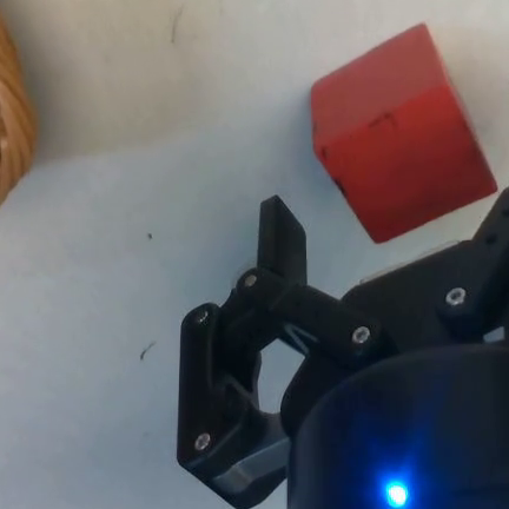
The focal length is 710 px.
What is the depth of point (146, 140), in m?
0.29
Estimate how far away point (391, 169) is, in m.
0.24
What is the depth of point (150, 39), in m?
0.27
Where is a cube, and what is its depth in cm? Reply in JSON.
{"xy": [392, 123], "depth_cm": 23.1}
